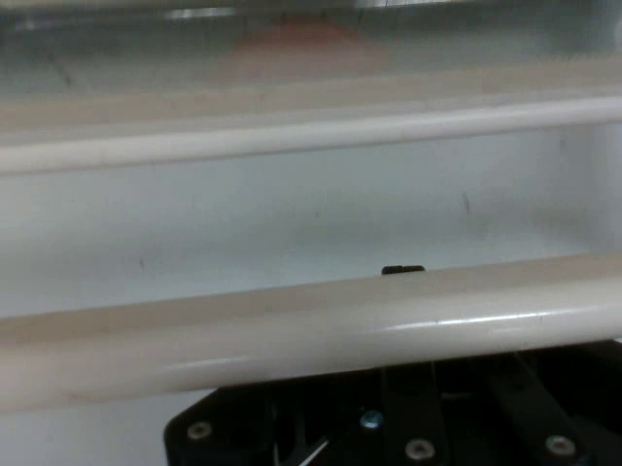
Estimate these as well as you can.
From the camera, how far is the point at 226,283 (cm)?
25.9 centimeters
